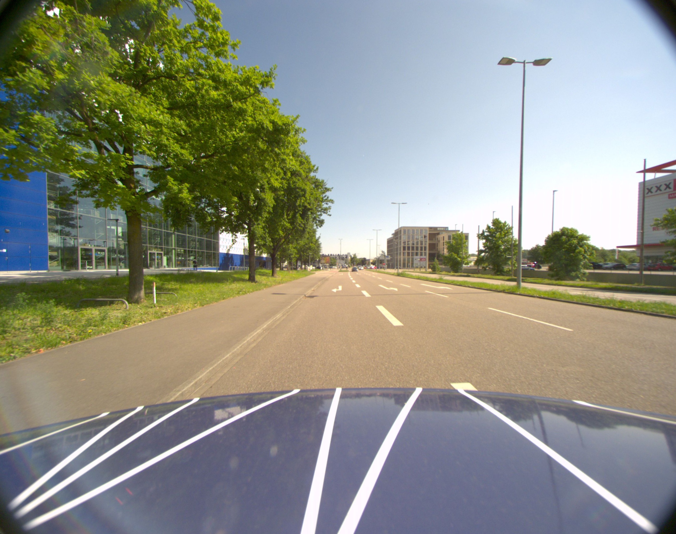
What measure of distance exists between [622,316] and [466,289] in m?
8.34

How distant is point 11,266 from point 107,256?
729 cm

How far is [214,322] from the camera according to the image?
6.81 m

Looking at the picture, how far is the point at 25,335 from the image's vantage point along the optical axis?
4.88 m

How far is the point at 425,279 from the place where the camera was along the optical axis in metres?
24.6

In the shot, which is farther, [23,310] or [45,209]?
[45,209]

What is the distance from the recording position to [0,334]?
4478mm

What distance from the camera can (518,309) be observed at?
28.9 feet

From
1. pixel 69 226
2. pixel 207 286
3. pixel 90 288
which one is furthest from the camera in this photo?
pixel 69 226

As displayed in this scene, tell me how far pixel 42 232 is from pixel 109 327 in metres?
22.6

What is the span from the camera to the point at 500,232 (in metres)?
40.8

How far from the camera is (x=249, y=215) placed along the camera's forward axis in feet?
54.1

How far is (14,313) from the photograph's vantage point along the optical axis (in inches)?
224

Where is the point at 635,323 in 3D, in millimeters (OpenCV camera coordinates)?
(7902, 1448, 6336)

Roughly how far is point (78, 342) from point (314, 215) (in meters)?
28.7

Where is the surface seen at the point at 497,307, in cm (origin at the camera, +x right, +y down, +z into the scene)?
(595, 143, 894)

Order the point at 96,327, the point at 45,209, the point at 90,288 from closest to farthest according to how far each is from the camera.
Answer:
the point at 96,327 < the point at 90,288 < the point at 45,209

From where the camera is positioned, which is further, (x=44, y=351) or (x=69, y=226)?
(x=69, y=226)

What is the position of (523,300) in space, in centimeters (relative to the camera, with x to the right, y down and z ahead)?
(825, 137, 1065)

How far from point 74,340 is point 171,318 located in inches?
85.5

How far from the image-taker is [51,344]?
4.53m

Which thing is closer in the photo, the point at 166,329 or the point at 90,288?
the point at 166,329

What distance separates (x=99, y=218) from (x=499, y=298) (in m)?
34.0
